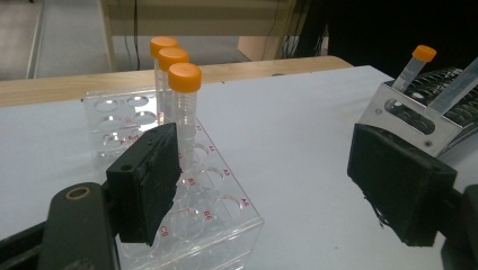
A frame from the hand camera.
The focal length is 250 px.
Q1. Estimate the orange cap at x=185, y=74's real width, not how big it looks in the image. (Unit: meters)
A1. It measures about 0.020 m.

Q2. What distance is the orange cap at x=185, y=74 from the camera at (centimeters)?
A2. Roughly 14.7 cm.

